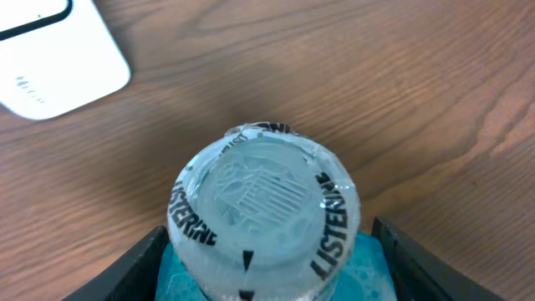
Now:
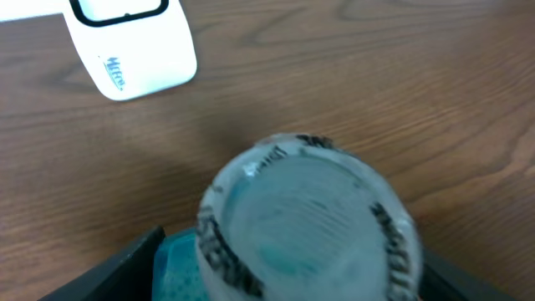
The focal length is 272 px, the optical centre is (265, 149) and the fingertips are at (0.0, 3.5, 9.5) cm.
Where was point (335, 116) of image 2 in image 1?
[290, 109]
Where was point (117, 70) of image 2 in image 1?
[29, 89]
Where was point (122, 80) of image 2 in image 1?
[40, 99]
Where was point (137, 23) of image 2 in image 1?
[39, 33]
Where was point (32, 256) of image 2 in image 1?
out of view
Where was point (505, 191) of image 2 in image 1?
[468, 177]
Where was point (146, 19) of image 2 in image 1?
[50, 27]
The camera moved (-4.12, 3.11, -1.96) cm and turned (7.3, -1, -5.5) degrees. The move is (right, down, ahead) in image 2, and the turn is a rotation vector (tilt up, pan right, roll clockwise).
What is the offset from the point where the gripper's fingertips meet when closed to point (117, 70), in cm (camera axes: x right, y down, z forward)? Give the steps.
In image 1: (29, 89)
Lens distortion: small
Without the rotation = (29, 89) rotated by (-7.3, 1, 5.5) degrees = (48, 104)
Disparity in x = 48 - 117 = -69 px
Pixels from centre = 48 - 265 = -217 px
Depth = (focal length * move right - pixels from centre * move ahead) / disparity = (272 * (-4.12) - (-217) * (-1.96)) / (-69) = (-1120.64 - 425.32) / (-69) = -1545.96 / (-69) = 22.4 cm
Right of the camera = (x - centre x) * depth / focal length = (117 - 265) * 22.4 / 272 = -12.2 cm
Down from the camera = (y - centre y) * depth / focal length = (70 - 149) * 22.4 / 272 = -6.5 cm
From the fingertips = (right, down, depth) - fingertips = (-12.2, -6.5, 22.4) - (0.0, 3.5, 9.5) = (-12.2, -10.0, 12.9) cm
Between the fingers? no
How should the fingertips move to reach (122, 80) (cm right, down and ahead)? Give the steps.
In image 1: (40, 99)
Lens distortion: small
Without the rotation = (40, 99) rotated by (-7.3, 1, 5.5) degrees = (56, 114)
Disparity in x = 56 - 122 = -66 px
Pixels from centre = 56 - 265 = -209 px
Depth = (focal length * move right - pixels from centre * move ahead) / disparity = (272 * (-4.12) - (-209) * (-1.96)) / (-66) = (-1120.64 - 409.64) / (-66) = -1530.28 / (-66) = 23.2 cm
Right of the camera = (x - centre x) * depth / focal length = (122 - 265) * 23.2 / 272 = -12.2 cm
Down from the camera = (y - centre y) * depth / focal length = (80 - 149) * 23.2 / 272 = -5.9 cm
From the fingertips = (right, down, depth) - fingertips = (-12.2, -5.9, 23.2) - (0.0, 3.5, 9.5) = (-12.2, -9.4, 13.7) cm
Between the fingers? no
